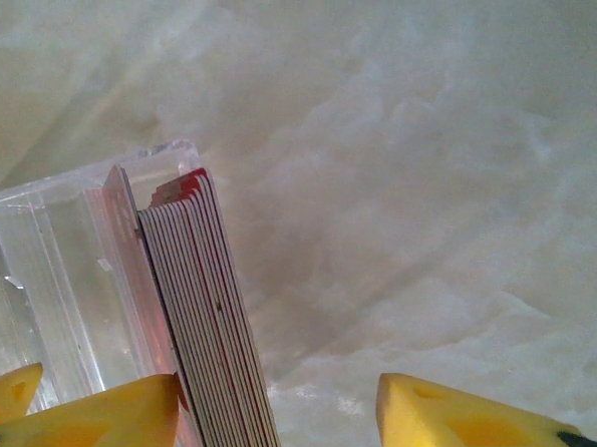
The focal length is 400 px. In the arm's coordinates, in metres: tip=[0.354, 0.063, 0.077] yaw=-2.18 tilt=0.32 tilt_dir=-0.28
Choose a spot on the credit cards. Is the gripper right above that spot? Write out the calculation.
Credit cards: at (211, 332)
Going straight down, the gripper lands at: (278, 393)
Offset right in the image ≈ -0.012 m
Offset up in the image ≈ 0.019 m
Image right, in the arm's axes = (cos(yaw), sin(yaw)) = (cos(-2.18), sin(-2.18)) = (-0.572, -0.820)
Image up, in the arm's axes = (-sin(yaw), cos(yaw)) = (0.820, -0.572)
Move = offset right × image right + offset up × image up = -0.012 × (-0.572, -0.820) + 0.019 × (0.820, -0.572) = (0.022, -0.001) m
New position = tip + move = (0.354, 0.063) + (0.022, -0.001) = (0.376, 0.062) m
Length of the move = √(0.022² + (-0.001)²) = 0.022 m
Lined up (within 0.02 m)? 0.022 ≥ 0.02, so no
